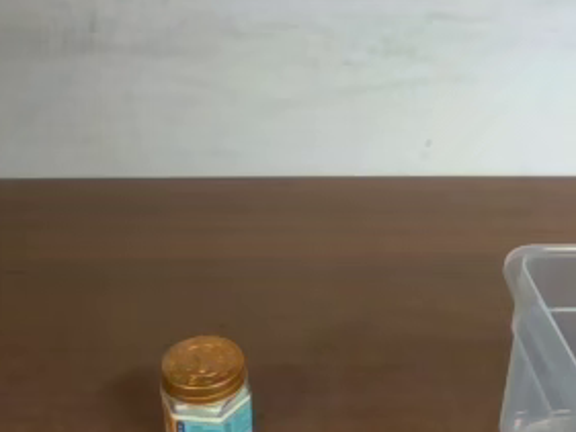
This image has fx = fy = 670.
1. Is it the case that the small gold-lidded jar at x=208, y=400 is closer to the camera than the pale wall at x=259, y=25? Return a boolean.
True
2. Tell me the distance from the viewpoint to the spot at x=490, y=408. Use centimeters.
34.9 cm
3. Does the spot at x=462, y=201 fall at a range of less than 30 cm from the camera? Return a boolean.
False
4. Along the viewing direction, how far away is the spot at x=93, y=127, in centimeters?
61.7 cm
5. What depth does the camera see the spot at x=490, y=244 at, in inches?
20.3 in
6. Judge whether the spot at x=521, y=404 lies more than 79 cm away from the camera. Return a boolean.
False
